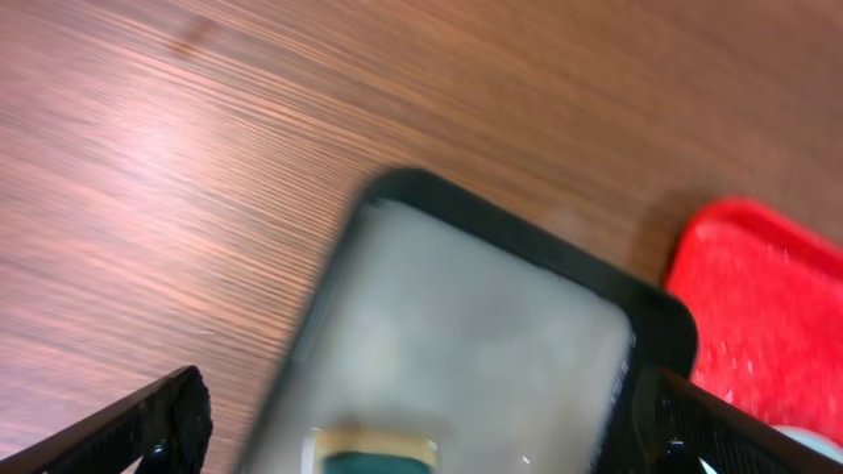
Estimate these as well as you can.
How much more forward travel do the fingers need to be level with the red tray at (756, 271) (mm)? 169mm
Is the red tray at (756, 271) left or right of the gripper, and by how much (mm)? right: 220mm
